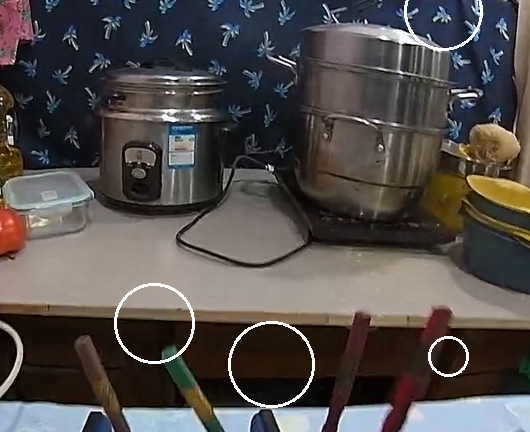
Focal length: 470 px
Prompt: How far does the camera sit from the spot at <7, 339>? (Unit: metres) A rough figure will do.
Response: About 0.69 metres.

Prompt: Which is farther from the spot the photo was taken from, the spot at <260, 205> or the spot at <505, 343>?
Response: The spot at <260, 205>.

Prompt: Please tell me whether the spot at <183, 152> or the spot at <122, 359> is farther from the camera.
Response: The spot at <183, 152>.

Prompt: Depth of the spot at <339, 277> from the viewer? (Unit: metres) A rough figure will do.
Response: About 0.70 metres.

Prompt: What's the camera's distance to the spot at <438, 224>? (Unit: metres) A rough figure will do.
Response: About 0.86 metres.

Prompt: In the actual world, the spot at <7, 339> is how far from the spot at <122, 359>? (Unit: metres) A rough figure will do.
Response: About 0.21 metres.

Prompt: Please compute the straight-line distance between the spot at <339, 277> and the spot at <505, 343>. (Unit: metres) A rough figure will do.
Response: About 0.40 metres.

